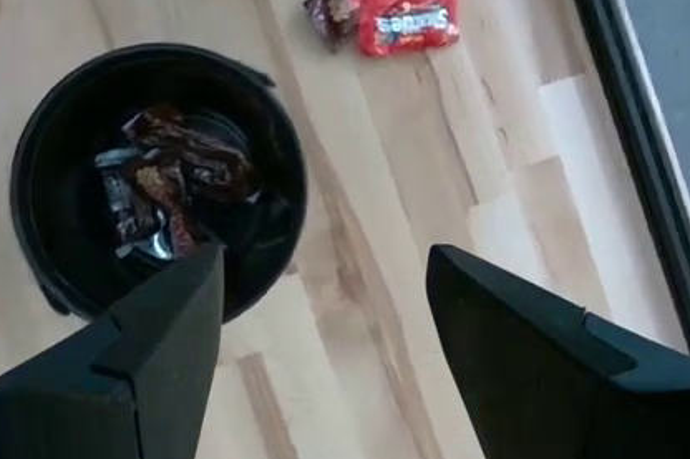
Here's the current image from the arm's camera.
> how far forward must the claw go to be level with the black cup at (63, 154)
Around 19.8 cm to go.
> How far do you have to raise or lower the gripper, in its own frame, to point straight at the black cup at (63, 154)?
Move the gripper 3.8 cm down.
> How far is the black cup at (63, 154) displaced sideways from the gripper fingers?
14.1 cm to the left, more or less.
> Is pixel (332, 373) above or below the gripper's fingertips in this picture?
Pixel (332, 373) appears below the gripper's fingertips in the picture.
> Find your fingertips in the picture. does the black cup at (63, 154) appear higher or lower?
In the picture, the black cup at (63, 154) appears higher than the fingertips.
